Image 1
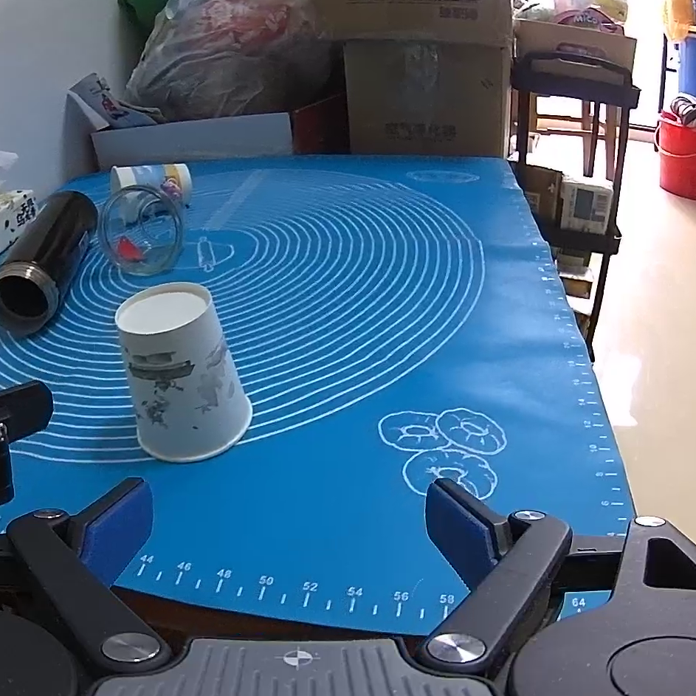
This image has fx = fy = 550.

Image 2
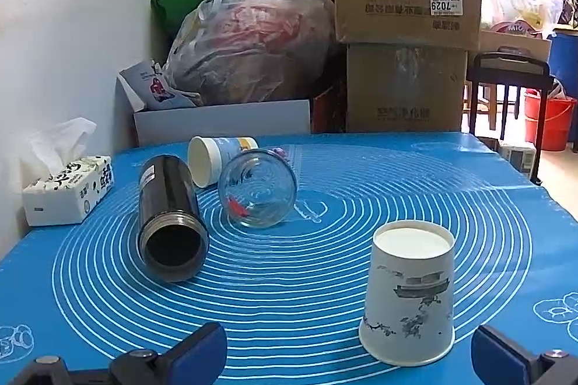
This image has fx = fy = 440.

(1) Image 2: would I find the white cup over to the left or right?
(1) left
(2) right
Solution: 2
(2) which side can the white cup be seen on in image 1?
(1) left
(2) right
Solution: 1
